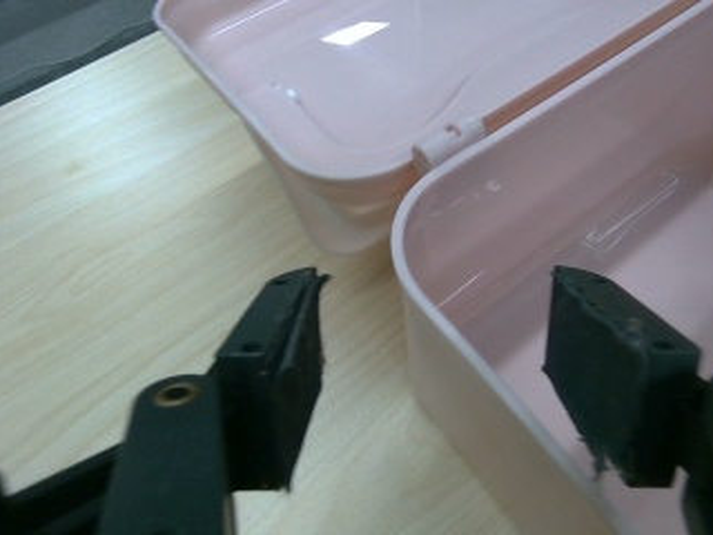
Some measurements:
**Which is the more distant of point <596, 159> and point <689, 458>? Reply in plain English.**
Point <596, 159> sits farther back.

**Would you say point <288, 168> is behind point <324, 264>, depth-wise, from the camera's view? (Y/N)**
N

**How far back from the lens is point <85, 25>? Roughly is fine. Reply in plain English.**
Looks like 1378 mm.

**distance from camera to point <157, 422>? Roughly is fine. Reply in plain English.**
Roughly 64 mm from the viewpoint.

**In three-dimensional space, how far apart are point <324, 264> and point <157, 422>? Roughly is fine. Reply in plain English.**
It comes to 198 mm.

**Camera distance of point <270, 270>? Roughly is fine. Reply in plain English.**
It's roughly 261 mm from the lens.

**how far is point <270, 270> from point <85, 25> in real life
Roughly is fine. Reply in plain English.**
1474 mm

